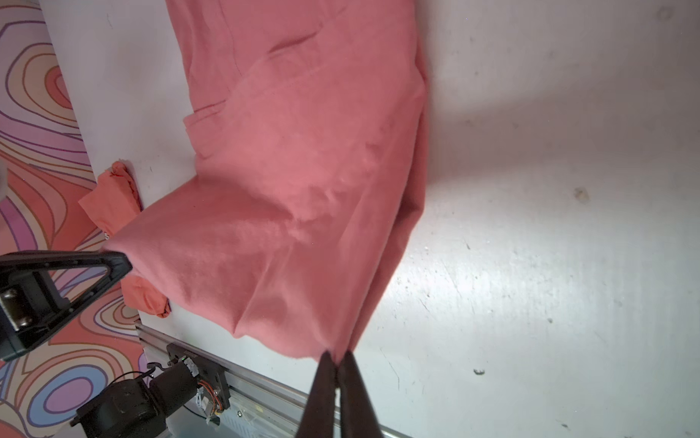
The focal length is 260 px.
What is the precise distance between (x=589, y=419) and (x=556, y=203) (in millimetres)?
119

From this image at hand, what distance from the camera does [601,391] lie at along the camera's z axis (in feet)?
0.487

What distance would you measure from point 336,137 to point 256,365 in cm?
31.0

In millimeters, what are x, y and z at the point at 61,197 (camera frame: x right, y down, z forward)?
(-648, -45, 534)

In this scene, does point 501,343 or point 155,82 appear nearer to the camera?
point 501,343

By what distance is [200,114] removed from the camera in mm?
252

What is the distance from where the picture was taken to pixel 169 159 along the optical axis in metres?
0.346

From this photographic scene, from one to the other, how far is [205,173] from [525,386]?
31.7 centimetres

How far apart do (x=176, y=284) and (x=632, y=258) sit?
0.969ft

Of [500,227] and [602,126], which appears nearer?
[602,126]

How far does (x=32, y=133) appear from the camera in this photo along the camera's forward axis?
0.503m

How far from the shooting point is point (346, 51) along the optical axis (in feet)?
0.535

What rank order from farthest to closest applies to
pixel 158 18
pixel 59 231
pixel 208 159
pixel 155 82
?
pixel 59 231 > pixel 155 82 > pixel 158 18 > pixel 208 159

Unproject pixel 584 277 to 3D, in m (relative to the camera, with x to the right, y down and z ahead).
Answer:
(0.122, 0.029, 0.141)

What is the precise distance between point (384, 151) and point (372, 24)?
7.0 cm

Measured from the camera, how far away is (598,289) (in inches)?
5.50

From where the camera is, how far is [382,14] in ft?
0.493

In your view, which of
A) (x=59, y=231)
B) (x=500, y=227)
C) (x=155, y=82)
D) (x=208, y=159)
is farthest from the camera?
(x=59, y=231)

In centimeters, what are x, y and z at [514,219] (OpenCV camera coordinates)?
(9.3, 0.0, 15.1)

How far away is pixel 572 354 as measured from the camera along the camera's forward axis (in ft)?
0.498

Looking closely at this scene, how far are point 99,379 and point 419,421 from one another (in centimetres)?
76.2

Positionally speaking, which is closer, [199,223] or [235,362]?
[199,223]

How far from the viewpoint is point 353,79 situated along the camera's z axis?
16.5cm
